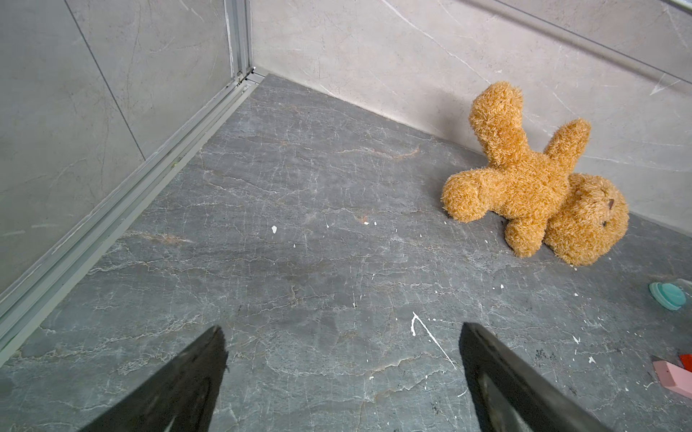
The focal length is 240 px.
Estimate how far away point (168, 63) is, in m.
0.359
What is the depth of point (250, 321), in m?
0.246
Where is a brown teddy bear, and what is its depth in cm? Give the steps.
Location: (522, 186)
Edge pixels: (510, 245), (570, 121)
Size in the image = √((570 − 510)² + (245 − 121)²) = 138 px
Actual size ≈ 20.6 cm
Depth = focal length × actual size ÷ size in the image = 240 × 20.6 ÷ 138 = 35.8 cm
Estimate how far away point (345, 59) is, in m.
0.490
